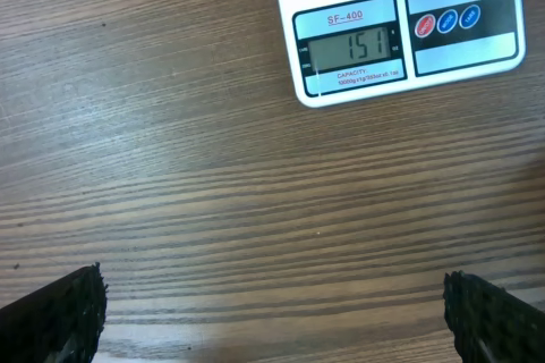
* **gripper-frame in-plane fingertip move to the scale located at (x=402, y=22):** right 77 mm and up 48 mm
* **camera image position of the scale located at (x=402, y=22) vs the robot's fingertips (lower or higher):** higher
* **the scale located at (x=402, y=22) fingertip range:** 202 mm
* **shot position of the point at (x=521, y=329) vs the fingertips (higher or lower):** lower
